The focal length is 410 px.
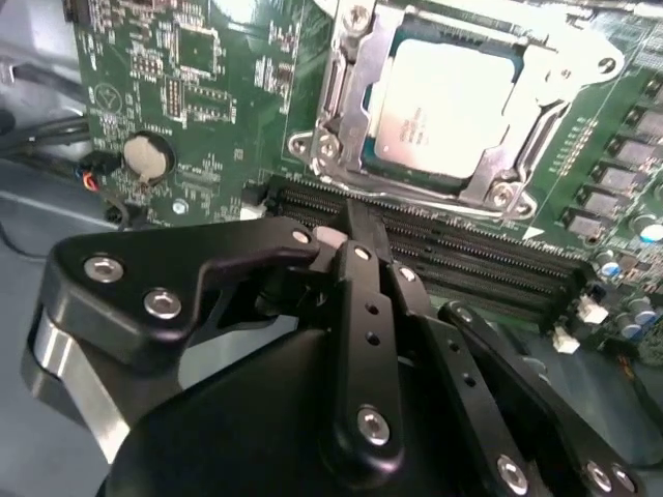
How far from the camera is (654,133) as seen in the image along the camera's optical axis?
135mm

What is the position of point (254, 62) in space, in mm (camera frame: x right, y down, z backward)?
(-29, -70, -154)

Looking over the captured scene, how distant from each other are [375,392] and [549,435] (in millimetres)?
46

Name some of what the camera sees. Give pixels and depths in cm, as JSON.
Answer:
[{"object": "cpu", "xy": [440, 109], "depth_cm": 14.3}, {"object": "round coin battery", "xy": [148, 157], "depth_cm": 18.0}, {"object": "green motherboard", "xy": [188, 93], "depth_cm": 16.6}, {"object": "socket", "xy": [342, 115], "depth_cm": 15.3}]

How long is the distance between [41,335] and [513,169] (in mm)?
151

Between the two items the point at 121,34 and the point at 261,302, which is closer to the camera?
the point at 261,302

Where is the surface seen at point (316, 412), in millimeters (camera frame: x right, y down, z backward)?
(-2, 28, -69)

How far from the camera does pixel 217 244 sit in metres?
0.090

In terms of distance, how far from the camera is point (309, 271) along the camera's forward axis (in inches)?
4.27

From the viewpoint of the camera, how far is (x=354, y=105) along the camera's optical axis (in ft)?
0.489

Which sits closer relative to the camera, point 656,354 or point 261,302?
point 261,302

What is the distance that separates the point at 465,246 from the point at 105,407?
0.153 meters

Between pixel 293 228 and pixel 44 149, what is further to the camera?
pixel 44 149

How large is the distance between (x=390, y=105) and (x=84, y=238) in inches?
4.30

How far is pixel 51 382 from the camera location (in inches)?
2.89

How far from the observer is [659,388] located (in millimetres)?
192

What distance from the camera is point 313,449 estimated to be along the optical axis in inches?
2.47

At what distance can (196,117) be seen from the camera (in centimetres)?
17.2
